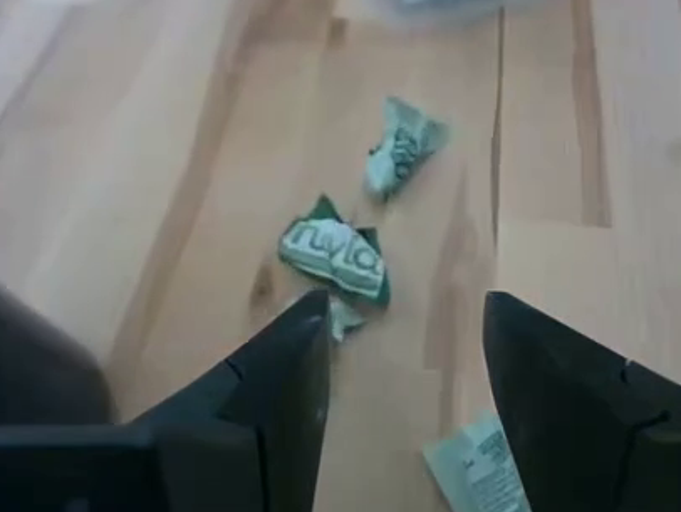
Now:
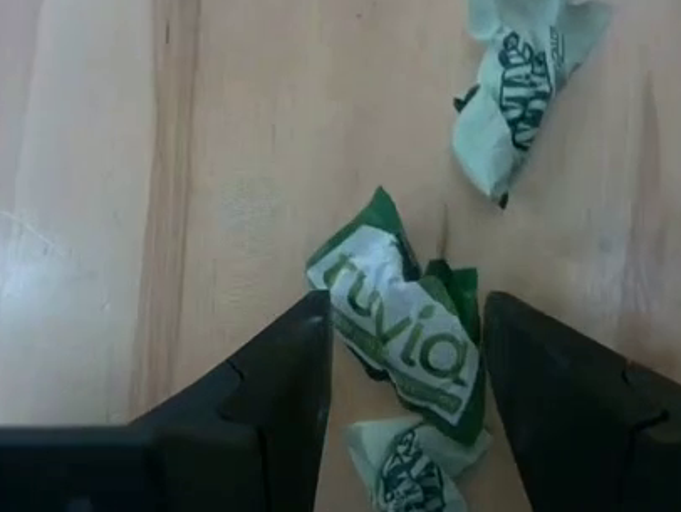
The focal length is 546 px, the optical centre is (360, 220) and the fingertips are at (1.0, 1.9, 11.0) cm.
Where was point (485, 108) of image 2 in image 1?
[384, 155]
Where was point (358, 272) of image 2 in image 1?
[314, 229]
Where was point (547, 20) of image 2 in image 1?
[420, 125]
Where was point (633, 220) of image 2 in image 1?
[444, 231]
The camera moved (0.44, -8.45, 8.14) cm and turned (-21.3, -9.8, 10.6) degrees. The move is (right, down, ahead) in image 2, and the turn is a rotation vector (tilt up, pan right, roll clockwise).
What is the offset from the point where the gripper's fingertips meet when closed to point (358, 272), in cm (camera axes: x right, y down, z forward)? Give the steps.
Same point in image 1: (314, 229)
Lens distortion: small
Without the rotation = (314, 229) rotated by (21.3, 9.8, -10.6) degrees = (391, 18)
Shift in y = 18 − 272 = -254 px
Pixels from centre = 18 − 220 = -202 px
Depth = (focal length × move down − pixels from centre × move ahead) ÷ shift = (546 × (-8.45) − (-202) × 8.14) ÷ (-254) = (-4613.7 − (-1644.28)) ÷ (-254) = -2969.42 ÷ (-254) = 11.7 cm
Right of the camera = (x − centre x) × depth ÷ focal length = (358 − 360) × 11.7 ÷ 546 = 0.0 cm
Down from the camera = (y − centre y) × depth ÷ focal length = (272 − 220) × 11.7 ÷ 546 = 1.1 cm
From the fingertips = (right, down, depth) − fingertips = (0.0, 1.1, 11.7) − (1.0, 1.9, 11.0) = (-1.0, -0.8, 0.7) cm
Between the fingers? maybe
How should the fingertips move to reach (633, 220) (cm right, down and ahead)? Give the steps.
Same point in image 1: (444, 231)
Lens distortion: small
Without the rotation = (444, 231) rotated by (21.3, 9.8, -10.6) degrees = (534, -12)
Shift in y = -12 − 220 = -232 px
Pixels from centre = -12 − 220 = -232 px
Depth = (focal length × move down − pixels from centre × move ahead) ÷ shift = (546 × (-8.45) − (-232) × 8.14) ÷ (-232) = (-4613.7 − (-1888.48)) ÷ (-232) = -2725.22 ÷ (-232) = 11.7 cm
Right of the camera = (x − centre x) × depth ÷ focal length = (633 − 360) × 11.7 ÷ 546 = 5.8 cm
Down from the camera = (y − centre y) × depth ÷ focal length = (220 − 220) × 11.7 ÷ 546 = 0.0 cm
From the fingertips = (right, down, depth) − fingertips = (5.8, 0.0, 11.7) − (1.0, 1.9, 11.0) = (4.8, -1.9, 0.7) cm
Between the fingers? maybe
